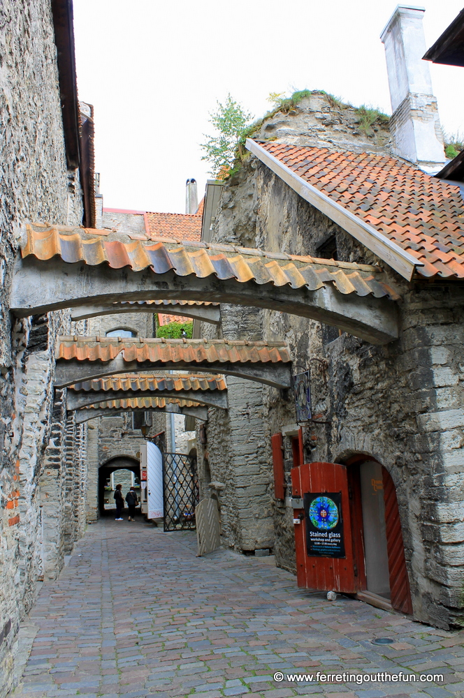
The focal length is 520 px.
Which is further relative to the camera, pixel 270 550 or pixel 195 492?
pixel 195 492

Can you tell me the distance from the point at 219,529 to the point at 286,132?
8.09 m

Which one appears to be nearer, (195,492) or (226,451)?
(226,451)

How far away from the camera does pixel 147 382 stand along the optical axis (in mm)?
9508

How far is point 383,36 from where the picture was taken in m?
9.50

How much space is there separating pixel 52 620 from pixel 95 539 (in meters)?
8.09

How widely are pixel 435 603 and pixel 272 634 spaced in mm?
1487

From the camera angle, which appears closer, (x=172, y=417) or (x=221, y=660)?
(x=221, y=660)

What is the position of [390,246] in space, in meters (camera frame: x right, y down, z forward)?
(1.41, -0.92, 4.67)

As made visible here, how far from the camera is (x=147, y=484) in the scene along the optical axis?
14.8 meters

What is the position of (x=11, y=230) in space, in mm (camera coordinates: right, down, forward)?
(-1464, -787, 3471)

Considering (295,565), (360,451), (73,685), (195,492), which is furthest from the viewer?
(195,492)

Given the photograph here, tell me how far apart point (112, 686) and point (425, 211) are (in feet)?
17.9

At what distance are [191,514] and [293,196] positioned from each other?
10304 mm

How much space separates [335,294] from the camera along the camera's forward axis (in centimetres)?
487

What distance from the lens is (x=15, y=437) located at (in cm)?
388

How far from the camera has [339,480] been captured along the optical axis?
6.10 meters

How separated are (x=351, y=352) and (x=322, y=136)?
18.2 feet

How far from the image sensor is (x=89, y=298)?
13.0ft

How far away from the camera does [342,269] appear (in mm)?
5043

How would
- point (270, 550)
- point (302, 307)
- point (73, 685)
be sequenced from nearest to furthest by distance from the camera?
point (73, 685)
point (302, 307)
point (270, 550)

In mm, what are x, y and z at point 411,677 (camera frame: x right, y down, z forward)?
(1268, 2317, 3684)

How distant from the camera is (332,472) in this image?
615 cm
